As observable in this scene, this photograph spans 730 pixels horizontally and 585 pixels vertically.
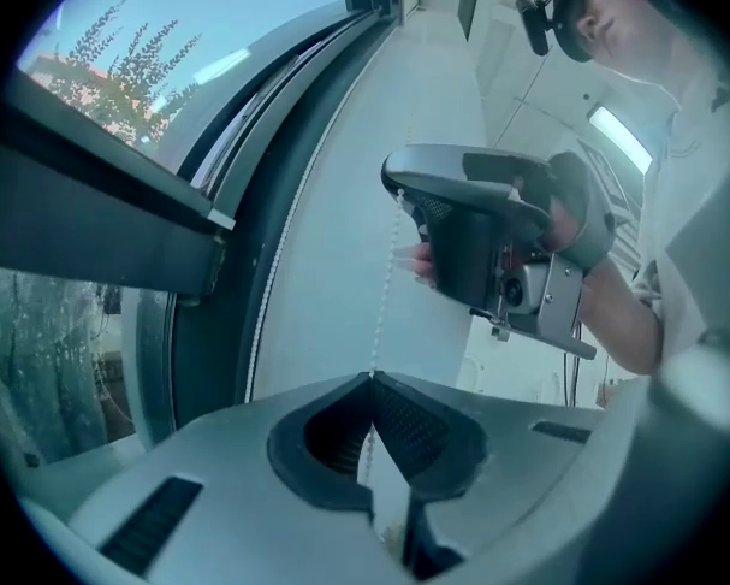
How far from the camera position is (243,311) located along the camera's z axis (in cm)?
16.8

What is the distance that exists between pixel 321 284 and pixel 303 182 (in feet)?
0.434

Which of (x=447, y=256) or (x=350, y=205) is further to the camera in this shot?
(x=350, y=205)

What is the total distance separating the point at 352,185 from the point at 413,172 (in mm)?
137

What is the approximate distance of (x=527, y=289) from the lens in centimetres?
8.2

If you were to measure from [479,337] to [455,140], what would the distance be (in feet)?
5.909

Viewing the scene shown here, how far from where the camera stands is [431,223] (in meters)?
0.111

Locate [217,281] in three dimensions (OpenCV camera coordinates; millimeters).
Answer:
(-164, -12, 169)

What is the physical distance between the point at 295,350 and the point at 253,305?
0.072 meters

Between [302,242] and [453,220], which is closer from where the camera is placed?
[453,220]

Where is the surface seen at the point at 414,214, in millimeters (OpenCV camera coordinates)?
(36, -57, 124)

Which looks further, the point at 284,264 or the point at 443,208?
the point at 284,264

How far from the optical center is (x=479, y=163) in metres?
0.076

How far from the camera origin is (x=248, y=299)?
16.8cm

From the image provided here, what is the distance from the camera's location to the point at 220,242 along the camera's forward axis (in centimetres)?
16.4

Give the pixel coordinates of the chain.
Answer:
(383, 307)

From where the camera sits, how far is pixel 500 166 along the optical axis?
0.237 feet

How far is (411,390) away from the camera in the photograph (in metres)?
0.080
